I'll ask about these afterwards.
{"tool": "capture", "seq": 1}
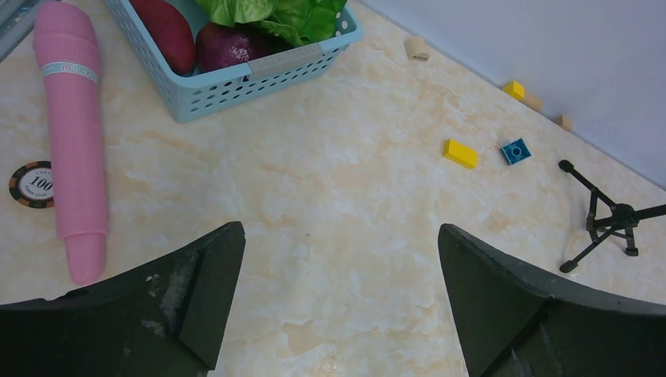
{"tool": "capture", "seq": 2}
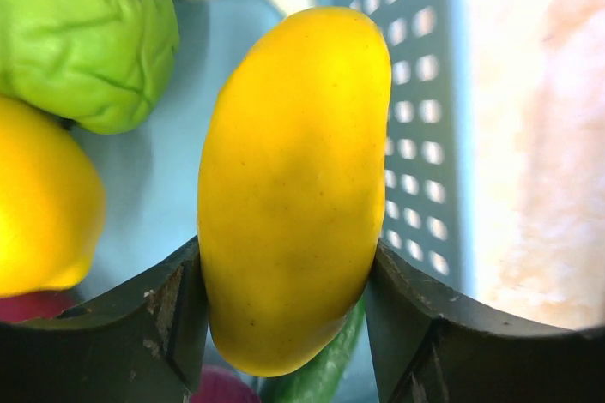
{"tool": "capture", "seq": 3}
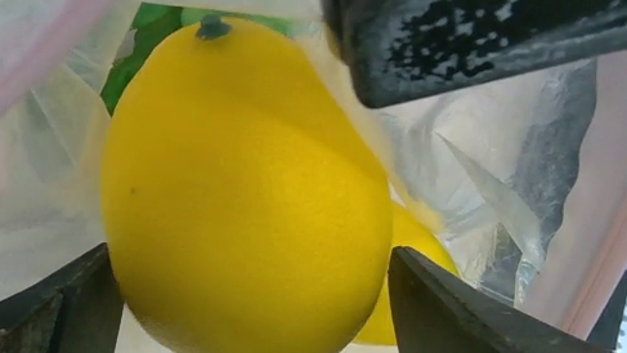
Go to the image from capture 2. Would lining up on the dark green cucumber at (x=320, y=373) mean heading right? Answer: Yes
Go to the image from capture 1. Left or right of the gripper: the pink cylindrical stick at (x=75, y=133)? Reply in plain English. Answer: Left, judging by the image.
